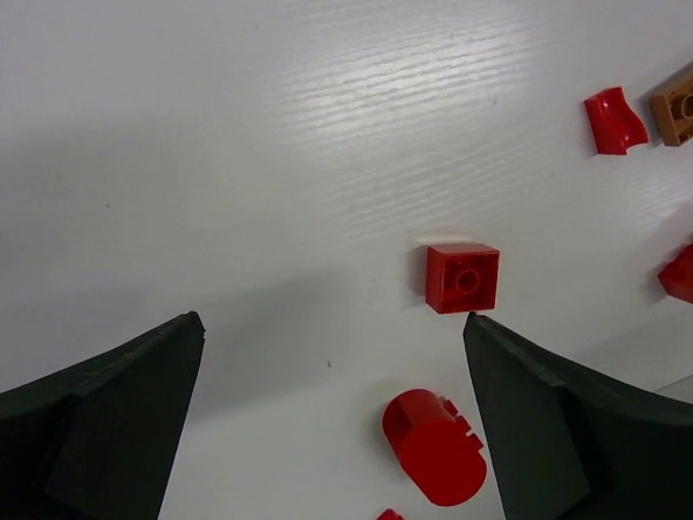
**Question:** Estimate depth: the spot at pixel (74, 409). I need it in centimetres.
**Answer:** 8.2 centimetres.

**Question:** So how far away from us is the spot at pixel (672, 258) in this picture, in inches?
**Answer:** 11.2 inches.

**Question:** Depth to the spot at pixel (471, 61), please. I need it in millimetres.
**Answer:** 225 millimetres.

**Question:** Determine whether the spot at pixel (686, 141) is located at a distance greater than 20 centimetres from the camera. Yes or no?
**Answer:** Yes.

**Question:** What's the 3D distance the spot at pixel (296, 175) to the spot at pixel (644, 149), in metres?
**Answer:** 0.200 metres.

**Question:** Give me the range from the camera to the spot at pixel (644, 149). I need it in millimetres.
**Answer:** 260 millimetres.

